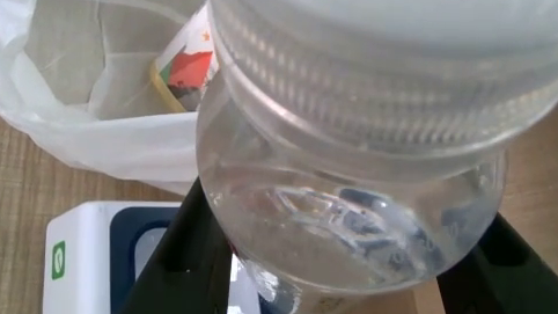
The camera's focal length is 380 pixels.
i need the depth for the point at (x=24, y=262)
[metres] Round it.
around 0.20 m
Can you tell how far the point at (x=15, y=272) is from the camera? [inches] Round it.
around 8 in
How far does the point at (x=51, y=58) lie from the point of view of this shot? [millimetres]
around 252 mm
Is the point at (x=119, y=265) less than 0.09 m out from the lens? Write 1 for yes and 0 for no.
0
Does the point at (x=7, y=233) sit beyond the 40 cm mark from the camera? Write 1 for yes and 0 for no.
0
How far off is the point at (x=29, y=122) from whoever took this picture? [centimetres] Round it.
around 16 cm
